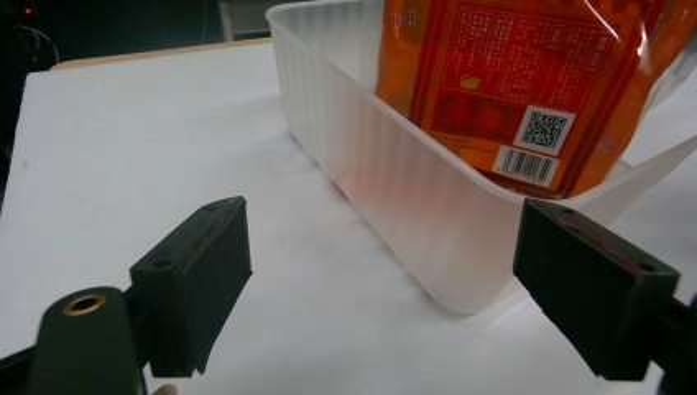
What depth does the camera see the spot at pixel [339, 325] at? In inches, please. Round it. 7in
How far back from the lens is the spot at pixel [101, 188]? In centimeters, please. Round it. 24cm
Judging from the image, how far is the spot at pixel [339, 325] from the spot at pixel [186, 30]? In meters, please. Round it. 1.64m
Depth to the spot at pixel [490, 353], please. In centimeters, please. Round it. 17cm
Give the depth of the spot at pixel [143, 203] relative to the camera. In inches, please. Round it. 9in
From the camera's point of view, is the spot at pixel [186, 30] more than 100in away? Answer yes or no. no
